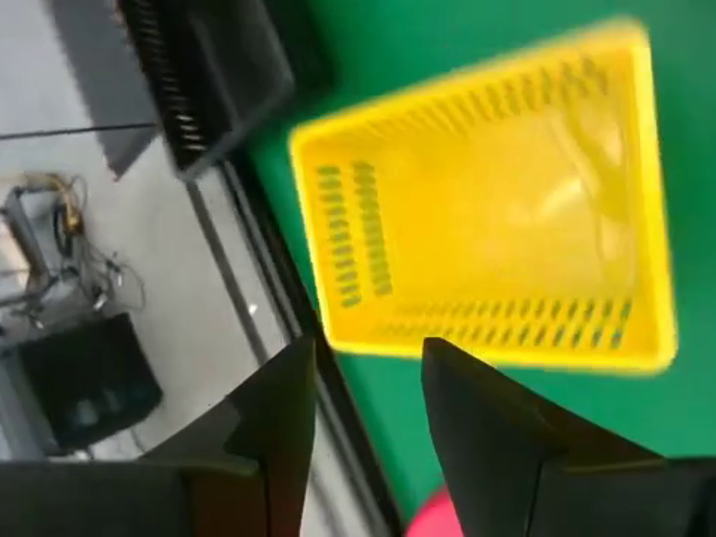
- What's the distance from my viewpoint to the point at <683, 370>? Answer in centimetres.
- About 20.9 centimetres.
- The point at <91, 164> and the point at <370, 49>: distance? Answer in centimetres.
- About 236.1 centimetres.
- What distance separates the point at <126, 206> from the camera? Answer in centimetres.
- About 211.3 centimetres.
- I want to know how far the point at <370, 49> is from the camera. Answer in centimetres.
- About 26.7 centimetres.
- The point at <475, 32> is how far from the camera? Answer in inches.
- About 9.1 inches.
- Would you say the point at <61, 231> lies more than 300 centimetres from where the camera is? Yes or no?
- No.
